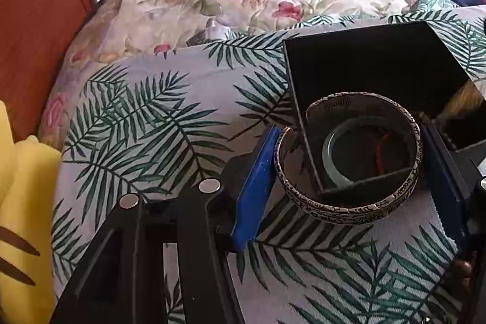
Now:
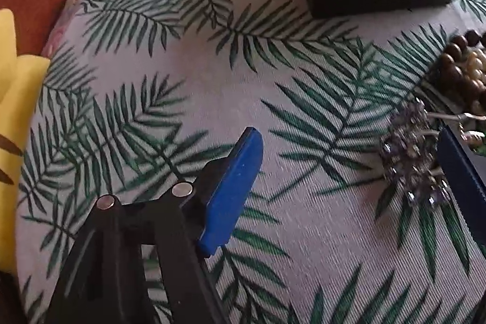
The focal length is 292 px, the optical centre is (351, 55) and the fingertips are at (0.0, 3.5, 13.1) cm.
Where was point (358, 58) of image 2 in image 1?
[372, 270]
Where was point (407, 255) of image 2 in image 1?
out of view
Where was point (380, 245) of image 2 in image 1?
out of view
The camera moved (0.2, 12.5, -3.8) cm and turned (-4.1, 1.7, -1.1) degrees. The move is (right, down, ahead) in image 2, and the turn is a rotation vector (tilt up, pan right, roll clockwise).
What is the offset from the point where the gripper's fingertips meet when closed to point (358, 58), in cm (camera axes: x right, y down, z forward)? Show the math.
Match in image 1: (372, 270)
Lens distortion: too large to triangulate
Depth by eye ~ 19.7 cm
Right of the camera = (x - centre x) * depth / focal length = (358 - 351) * 19.7 / 292 = 0.5 cm
Down from the camera = (y - centre y) * depth / focal length = (58 - 55) * 19.7 / 292 = 0.2 cm
From the fingertips = (right, down, depth) - fingertips = (0.5, 0.2, 19.7) - (0.0, 3.5, 13.1) = (0.5, -3.3, 6.6) cm
Would the fingertips close on that exact spot? no
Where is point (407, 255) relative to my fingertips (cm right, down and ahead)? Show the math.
Match in image 1: out of view, so can't triangulate
Depth by eye ~ 11.2 cm
Right of the camera ~ 2.6 cm
Down from the camera ~ 9.4 cm
From the fingertips = (right, down, depth) - fingertips = (2.6, 9.4, 11.2) - (0.0, 3.5, 13.1) = (2.6, 5.9, -1.9) cm
Would the fingertips close on that exact spot? no
